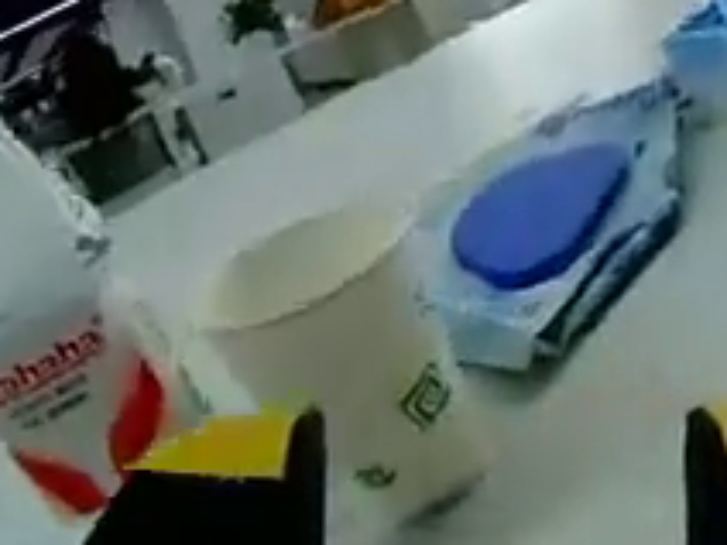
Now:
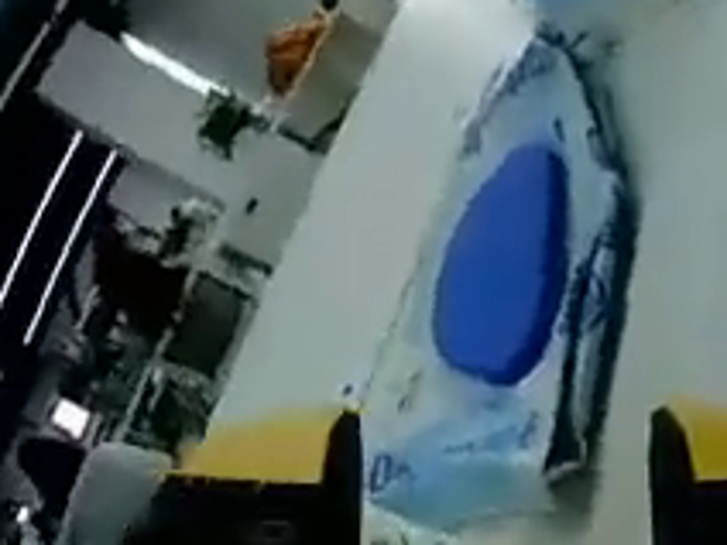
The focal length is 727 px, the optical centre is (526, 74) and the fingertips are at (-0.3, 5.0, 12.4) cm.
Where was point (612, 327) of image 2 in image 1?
[625, 280]
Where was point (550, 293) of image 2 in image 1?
[579, 243]
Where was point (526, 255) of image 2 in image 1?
[567, 215]
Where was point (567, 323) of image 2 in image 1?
[593, 261]
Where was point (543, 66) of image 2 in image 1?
[652, 102]
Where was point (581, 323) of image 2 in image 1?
[605, 265]
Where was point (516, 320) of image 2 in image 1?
[536, 249]
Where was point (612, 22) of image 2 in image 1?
[716, 107]
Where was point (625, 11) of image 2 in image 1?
out of view
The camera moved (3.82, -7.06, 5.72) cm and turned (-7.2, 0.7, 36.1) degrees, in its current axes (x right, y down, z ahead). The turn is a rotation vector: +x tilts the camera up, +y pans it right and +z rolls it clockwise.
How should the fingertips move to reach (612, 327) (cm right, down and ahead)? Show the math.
Same point in image 1: (625, 280)
Lens distortion: small
Without the rotation = (625, 280) rotated by (7.2, -0.7, -36.1) degrees = (687, 98)
Shift in y = 98 - 327 = -229 px
Pixels from centre = 98 - 74 = 24 px
Depth = (focal length · move down - pixels from centre · move ahead) / shift = (727 · (-7.06) - 24 · 5.72) / (-229) = (-5132.62 - 137.28) / (-229) = -5269.9 / (-229) = 23.0 cm
Right of the camera ≈ 2.9 cm
Down from the camera ≈ 8.4 cm
Offset = (right, down, depth) - fingertips = (2.9, 8.4, 23.0) - (-0.3, 5.0, 12.4) = (3.2, 3.4, 10.6) cm
Would closing now pinch that exact spot? no
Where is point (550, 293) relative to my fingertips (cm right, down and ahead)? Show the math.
Same point in image 1: (579, 243)
Lens distortion: small
Without the rotation = (579, 243) rotated by (7.2, -0.7, -36.1) degrees = (630, 95)
Shift in y = 95 - 293 = -198 px
Pixels from centre = 95 - 74 = 21 px
Depth = (focal length · move down - pixels from centre · move ahead) / shift = (727 · (-7.06) - 21 · 5.72) / (-198) = (-5132.62 - 120.12) / (-198) = -5252.74 / (-198) = 26.5 cm
Right of the camera ≈ 0.9 cm
Down from the camera ≈ 8.2 cm
Offset = (right, down, depth) - fingertips = (0.9, 8.2, 26.5) - (-0.3, 5.0, 12.4) = (1.2, 3.2, 14.1) cm
Would closing now pinch that exact spot? no
